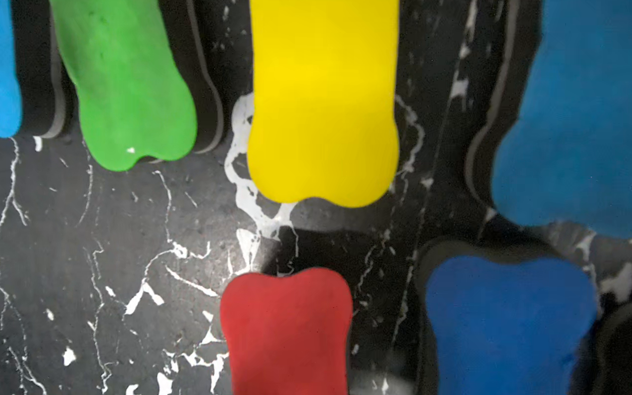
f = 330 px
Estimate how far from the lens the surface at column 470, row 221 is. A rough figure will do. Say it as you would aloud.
One hundred millimetres
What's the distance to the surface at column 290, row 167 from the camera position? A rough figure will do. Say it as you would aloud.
Eighty-eight millimetres
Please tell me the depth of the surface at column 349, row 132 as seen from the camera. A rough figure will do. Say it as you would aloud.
Eighty-three millimetres
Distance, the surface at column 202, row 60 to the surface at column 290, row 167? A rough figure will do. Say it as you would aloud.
Forty-three millimetres
